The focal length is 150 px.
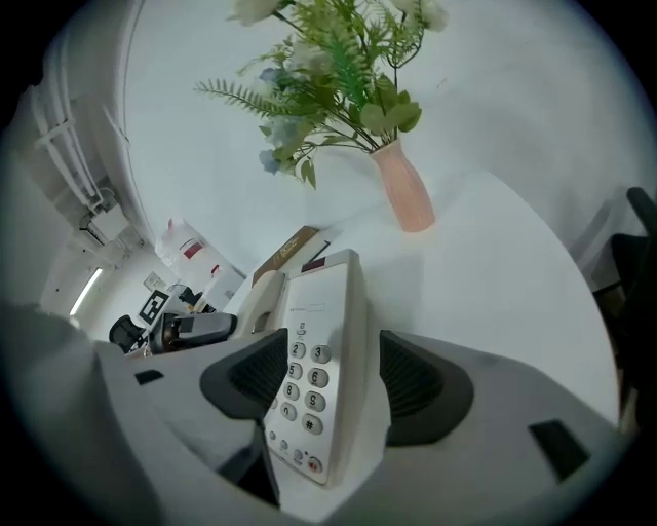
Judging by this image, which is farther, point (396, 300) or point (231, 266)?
point (231, 266)

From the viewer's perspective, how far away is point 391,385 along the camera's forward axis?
7.2cm

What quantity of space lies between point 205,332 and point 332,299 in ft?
0.473

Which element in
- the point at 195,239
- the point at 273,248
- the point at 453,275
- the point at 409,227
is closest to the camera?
the point at 453,275

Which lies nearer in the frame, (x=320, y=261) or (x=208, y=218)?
(x=320, y=261)

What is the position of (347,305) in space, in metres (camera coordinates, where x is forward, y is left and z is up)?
(0.127, -0.018, -0.040)

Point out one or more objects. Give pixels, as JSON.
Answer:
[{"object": "keypad", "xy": [308, 385]}]

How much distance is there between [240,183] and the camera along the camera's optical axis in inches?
17.70

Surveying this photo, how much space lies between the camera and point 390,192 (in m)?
0.190

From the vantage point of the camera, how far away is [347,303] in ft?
0.422

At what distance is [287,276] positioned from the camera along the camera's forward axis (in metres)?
0.206

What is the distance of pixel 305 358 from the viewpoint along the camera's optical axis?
12.3cm

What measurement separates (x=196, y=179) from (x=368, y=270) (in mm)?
761

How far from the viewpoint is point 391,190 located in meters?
0.187

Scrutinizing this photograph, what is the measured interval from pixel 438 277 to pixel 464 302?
1.59 inches

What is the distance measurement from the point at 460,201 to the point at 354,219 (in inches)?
9.35

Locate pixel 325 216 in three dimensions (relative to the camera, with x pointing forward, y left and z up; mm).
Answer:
(433, 0, 120)

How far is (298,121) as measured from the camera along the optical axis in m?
0.136
